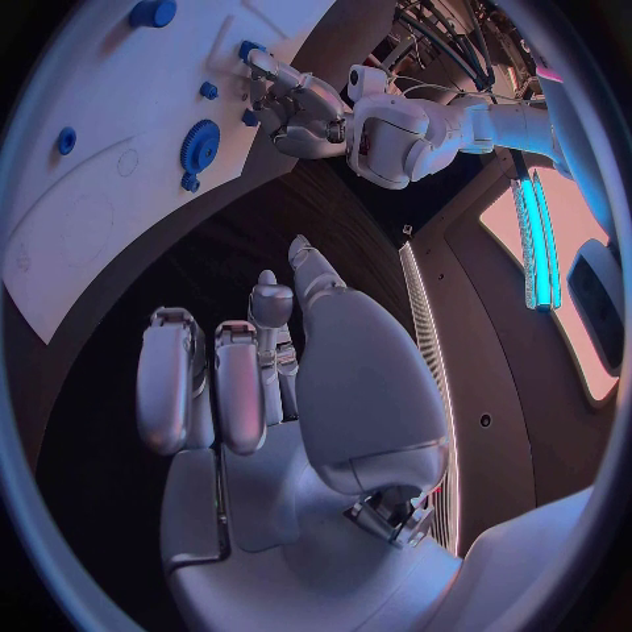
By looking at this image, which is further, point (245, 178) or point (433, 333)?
point (433, 333)

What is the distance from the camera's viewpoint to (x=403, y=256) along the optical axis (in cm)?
263.7

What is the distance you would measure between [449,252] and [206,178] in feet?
8.48

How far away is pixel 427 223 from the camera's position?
254.8cm

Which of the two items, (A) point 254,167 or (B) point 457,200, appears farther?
(B) point 457,200

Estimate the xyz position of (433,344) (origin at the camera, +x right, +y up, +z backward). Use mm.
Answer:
(1182, -222, -1461)

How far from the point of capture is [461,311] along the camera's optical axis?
53.69 inches

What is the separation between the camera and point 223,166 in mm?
246

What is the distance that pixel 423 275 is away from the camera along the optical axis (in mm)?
2070

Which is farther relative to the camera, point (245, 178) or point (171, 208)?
point (245, 178)

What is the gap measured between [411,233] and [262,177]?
3039 mm

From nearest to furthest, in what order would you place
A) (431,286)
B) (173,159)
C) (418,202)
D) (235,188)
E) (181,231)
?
(173,159) → (181,231) → (235,188) → (431,286) → (418,202)

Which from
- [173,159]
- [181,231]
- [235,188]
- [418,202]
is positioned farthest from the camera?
[418,202]

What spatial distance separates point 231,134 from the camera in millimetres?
205

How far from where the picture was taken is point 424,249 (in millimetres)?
2289

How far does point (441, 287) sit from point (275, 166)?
80.32 inches

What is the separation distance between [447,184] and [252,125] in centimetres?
343.7

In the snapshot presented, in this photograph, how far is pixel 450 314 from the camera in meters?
1.46

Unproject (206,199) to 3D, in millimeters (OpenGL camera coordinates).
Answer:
(-197, 175, -273)

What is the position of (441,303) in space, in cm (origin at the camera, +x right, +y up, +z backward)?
(142.3, 10.4, -162.4)

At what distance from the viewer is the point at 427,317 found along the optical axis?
167.9 cm

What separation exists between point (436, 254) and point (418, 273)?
346mm

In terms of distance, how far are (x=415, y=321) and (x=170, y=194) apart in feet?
6.97
